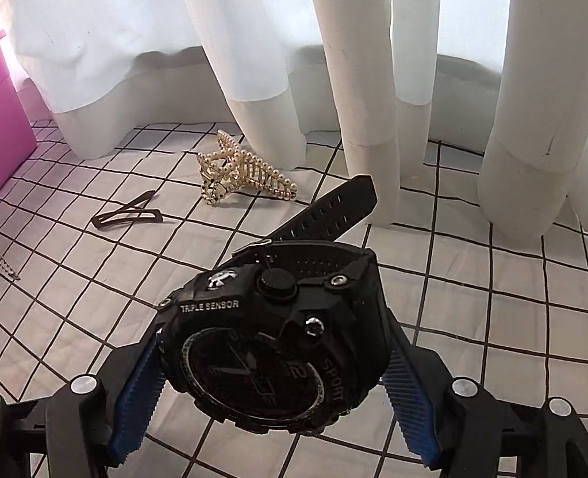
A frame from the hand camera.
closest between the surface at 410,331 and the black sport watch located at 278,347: the black sport watch located at 278,347
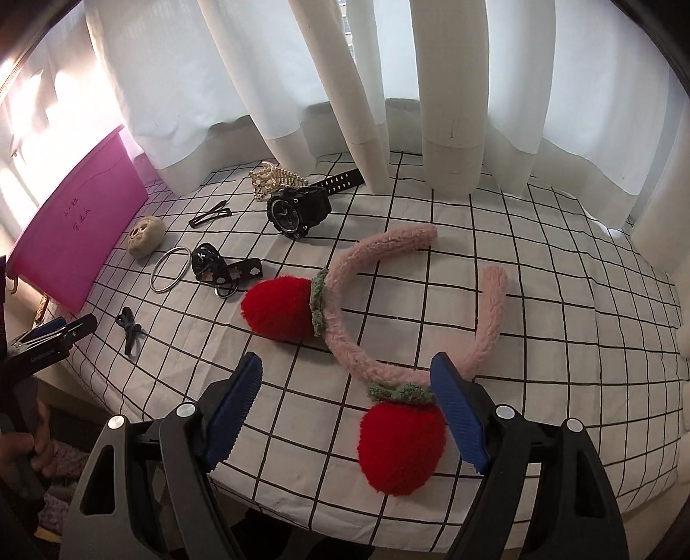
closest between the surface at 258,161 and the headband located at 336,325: the headband located at 336,325
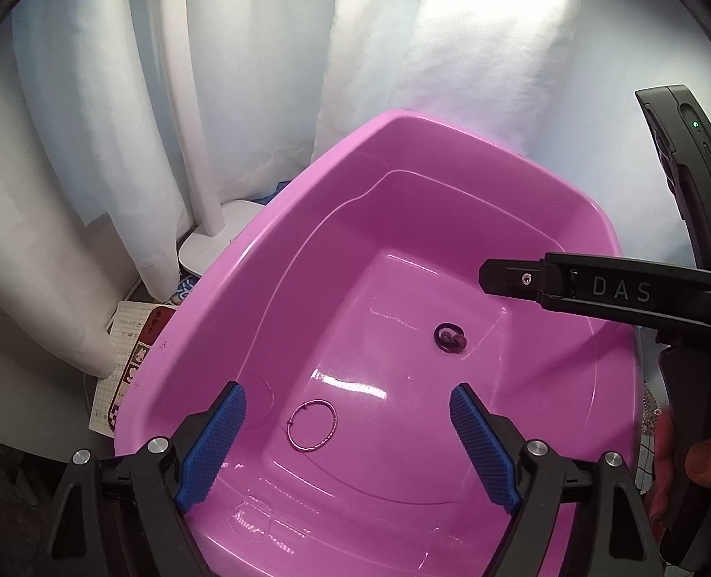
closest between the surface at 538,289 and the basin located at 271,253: the surface at 538,289
